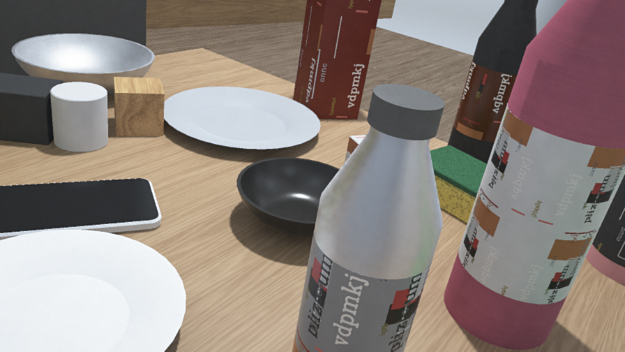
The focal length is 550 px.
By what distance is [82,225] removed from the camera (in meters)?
0.400

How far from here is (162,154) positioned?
53.5 cm

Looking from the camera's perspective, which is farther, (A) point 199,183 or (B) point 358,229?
(A) point 199,183

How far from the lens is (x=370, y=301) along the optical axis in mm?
239

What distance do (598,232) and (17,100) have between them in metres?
0.525

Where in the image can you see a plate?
[241, 117]

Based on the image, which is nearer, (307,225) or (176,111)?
(307,225)

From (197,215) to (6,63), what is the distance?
520mm

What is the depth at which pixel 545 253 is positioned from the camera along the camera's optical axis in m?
0.329

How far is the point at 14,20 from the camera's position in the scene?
77.2 centimetres

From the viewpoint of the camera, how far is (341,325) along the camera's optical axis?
0.816ft

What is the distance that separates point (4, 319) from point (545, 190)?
1.052 feet

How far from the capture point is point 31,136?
509 millimetres

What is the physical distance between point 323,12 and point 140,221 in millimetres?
330

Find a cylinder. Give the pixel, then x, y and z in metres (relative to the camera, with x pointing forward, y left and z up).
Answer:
[79,116], at (0.496, 0.211, 0.054)

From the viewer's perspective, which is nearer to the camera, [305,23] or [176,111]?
[176,111]

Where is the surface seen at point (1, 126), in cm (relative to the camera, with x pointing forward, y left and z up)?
(50.3, 28.7, 4.6)

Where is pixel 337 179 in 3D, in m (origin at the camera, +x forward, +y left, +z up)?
(0.241, -0.011, -0.002)

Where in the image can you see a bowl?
(83, 58)

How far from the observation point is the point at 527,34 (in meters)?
0.541
